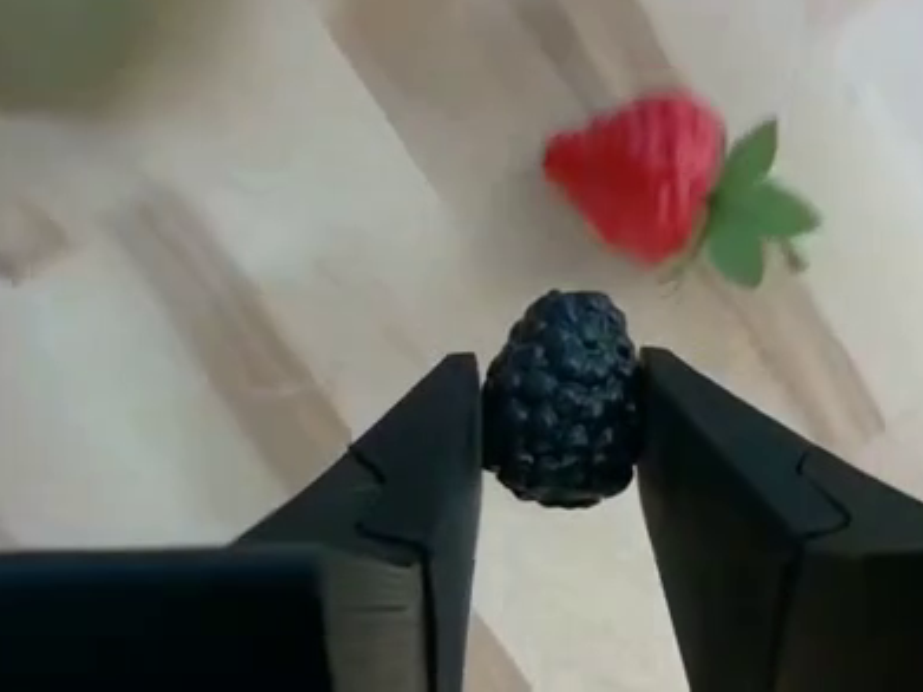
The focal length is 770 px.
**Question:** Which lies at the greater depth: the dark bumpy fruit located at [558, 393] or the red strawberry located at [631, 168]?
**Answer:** red strawberry

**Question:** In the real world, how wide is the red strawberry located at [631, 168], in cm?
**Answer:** 2.9

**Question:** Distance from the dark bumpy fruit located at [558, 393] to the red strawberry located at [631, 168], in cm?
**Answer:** 6.0

